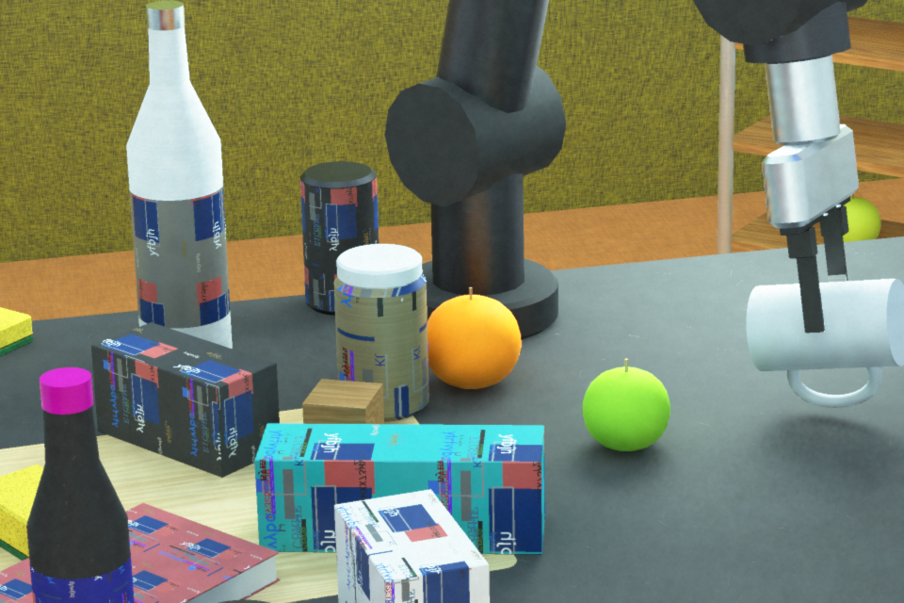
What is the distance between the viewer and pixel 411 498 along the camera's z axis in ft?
5.432

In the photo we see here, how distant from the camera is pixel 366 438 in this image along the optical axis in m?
1.775

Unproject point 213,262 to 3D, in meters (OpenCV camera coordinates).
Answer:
(-0.195, -0.032, 2.062)

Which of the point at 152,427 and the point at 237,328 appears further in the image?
the point at 237,328

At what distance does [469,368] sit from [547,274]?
20.8cm

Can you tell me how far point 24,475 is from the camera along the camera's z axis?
5.962 feet

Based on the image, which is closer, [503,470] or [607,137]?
[503,470]

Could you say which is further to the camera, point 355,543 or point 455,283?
point 455,283

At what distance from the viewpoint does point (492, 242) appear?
2.123 metres

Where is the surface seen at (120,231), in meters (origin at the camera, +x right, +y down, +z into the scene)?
(-0.587, -0.124, 4.476)

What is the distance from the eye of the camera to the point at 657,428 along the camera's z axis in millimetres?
1895

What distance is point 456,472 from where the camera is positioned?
5.705 feet

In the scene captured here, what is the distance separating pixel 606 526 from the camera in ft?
5.900

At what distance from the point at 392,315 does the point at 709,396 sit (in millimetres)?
269

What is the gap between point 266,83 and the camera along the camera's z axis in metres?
4.442

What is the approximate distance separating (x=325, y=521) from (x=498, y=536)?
12.1 centimetres

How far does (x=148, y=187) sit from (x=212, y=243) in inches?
2.81

